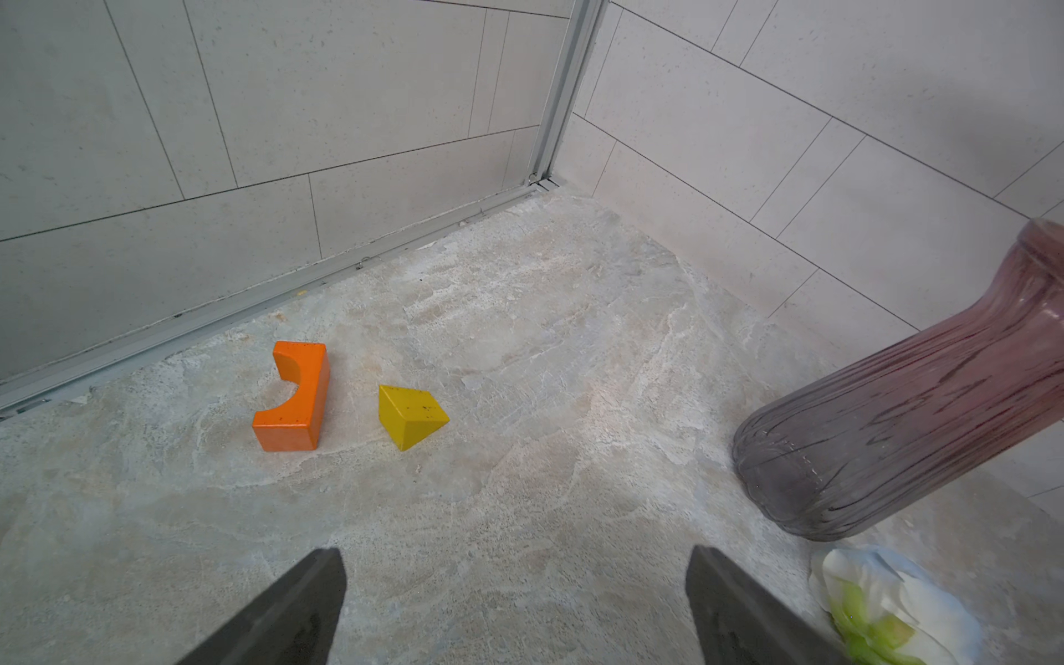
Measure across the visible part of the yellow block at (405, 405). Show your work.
Physical span ≈ 3.9 cm
Edge pixels: (392, 386), (426, 436)
Apparent span = sqrt((426 - 392)^2 + (436 - 386)^2) = 60 px
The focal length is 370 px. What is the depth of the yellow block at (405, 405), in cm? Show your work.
Distance = focal length * physical span / apparent span = 370 * 3.9 / 60 = 24.1 cm
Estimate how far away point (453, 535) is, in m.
0.227
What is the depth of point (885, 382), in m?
0.238
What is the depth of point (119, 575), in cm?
17.6
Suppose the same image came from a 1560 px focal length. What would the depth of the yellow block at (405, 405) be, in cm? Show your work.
Distance = focal length * physical span / apparent span = 1560 * 3.9 / 60 = 101.4 cm
